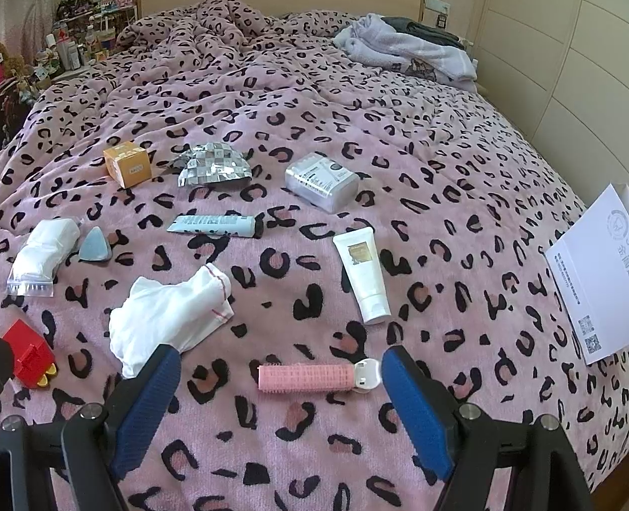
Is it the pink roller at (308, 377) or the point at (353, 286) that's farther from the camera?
point at (353, 286)
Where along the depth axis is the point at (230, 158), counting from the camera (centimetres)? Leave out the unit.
39.1
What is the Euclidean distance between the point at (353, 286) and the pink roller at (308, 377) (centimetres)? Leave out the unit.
11.1
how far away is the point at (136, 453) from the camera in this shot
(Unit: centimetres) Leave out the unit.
6.2
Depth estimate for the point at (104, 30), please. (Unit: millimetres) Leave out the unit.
1016
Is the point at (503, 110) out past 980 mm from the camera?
yes
